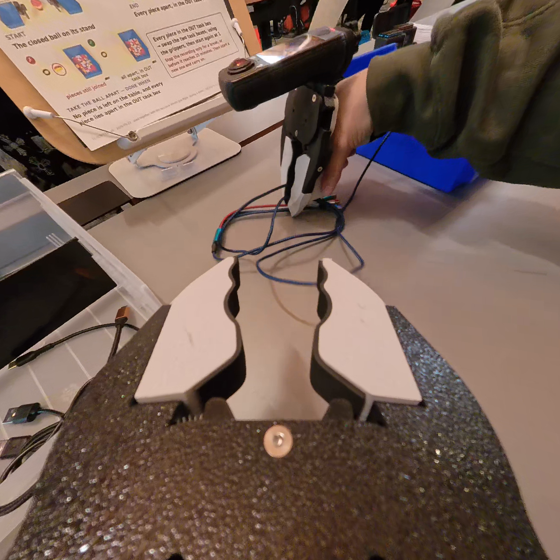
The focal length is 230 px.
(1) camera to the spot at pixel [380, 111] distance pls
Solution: Approx. 226 mm
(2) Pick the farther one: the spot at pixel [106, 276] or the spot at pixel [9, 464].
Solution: The spot at pixel [106, 276]
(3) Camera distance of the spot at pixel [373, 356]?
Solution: Approx. 72 mm
